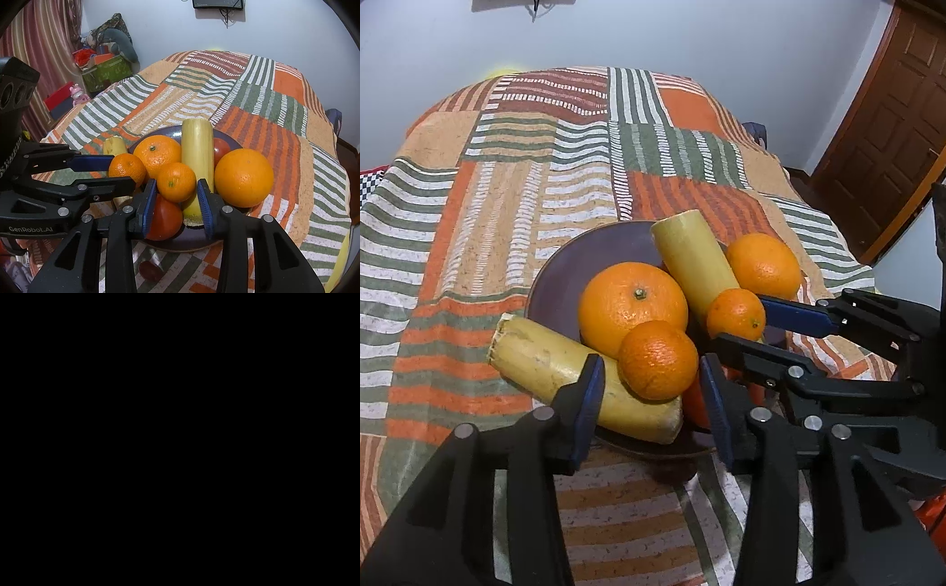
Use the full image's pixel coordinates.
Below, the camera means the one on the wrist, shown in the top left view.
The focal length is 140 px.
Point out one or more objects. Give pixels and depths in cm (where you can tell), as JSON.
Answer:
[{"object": "tomato", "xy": [167, 219], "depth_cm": 11.1}, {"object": "large orange", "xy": [157, 155], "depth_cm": 15.3}, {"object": "small dark red disc", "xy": [149, 271]}, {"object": "dark purple plate", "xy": [175, 243], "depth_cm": 11.9}]

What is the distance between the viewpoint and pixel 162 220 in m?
0.109

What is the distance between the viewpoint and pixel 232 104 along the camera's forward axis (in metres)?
0.286

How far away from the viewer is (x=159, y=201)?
0.383 feet

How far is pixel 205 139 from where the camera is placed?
5.50 inches

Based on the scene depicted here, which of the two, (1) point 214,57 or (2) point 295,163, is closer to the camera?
(2) point 295,163

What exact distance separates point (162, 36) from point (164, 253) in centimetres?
151.3

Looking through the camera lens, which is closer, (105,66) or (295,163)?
(295,163)

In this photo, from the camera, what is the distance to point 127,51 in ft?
3.762

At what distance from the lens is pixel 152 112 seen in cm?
30.5

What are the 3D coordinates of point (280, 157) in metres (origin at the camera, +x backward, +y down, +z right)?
(-0.178, 0.013, 0.166)

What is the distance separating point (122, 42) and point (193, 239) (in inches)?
64.68

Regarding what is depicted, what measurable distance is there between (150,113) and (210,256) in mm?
289

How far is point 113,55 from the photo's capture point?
1135 mm

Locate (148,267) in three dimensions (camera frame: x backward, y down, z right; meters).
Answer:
(-0.100, 0.118, -0.028)

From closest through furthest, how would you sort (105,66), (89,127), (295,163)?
(295,163), (89,127), (105,66)

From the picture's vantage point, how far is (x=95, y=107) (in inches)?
12.29

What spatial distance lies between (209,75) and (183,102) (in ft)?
0.463
